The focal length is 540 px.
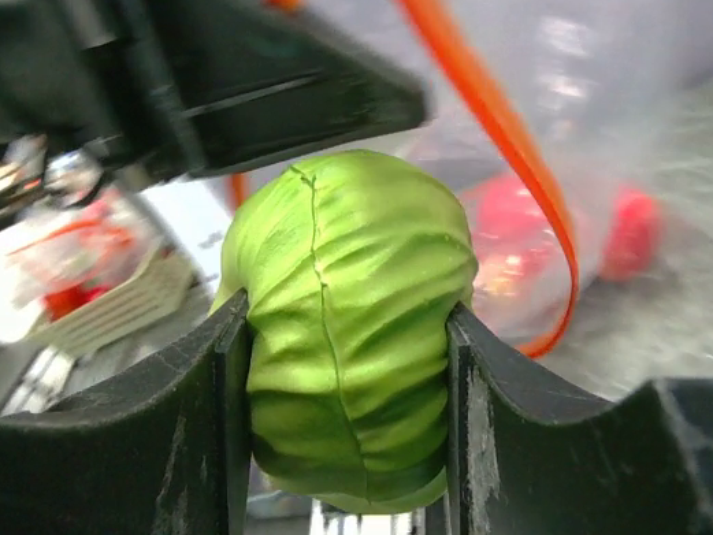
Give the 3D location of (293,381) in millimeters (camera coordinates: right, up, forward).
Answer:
(-13, -23, 114)

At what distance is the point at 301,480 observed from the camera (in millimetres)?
123

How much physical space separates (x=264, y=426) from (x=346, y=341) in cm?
2.7

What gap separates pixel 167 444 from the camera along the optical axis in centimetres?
8.2

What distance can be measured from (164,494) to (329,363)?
0.135ft

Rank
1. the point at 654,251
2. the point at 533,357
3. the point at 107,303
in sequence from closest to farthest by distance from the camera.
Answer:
1. the point at 533,357
2. the point at 654,251
3. the point at 107,303

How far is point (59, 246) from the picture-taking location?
0.814m

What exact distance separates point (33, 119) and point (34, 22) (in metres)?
0.038

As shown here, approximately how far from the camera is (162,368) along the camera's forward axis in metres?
0.093

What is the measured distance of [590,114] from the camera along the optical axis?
0.588 meters

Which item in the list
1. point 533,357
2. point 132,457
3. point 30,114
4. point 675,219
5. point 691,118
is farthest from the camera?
point 691,118

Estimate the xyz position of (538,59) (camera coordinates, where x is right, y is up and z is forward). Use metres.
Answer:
(0.193, 0.221, 0.551)

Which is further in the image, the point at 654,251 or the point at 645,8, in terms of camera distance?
the point at 645,8

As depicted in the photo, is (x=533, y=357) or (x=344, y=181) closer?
(x=533, y=357)

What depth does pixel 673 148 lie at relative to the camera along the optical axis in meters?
0.487

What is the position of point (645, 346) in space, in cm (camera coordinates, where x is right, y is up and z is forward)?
(20.9, -5.7, 38.3)

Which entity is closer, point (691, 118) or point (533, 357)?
point (533, 357)

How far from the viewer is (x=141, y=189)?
18.1cm

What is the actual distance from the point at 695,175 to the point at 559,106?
0.181m

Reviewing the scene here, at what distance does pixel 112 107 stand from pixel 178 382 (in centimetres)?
11.5

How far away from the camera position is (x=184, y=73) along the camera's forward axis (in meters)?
0.170

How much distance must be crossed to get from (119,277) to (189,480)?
808 mm

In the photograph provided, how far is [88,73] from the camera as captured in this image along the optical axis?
0.524 feet
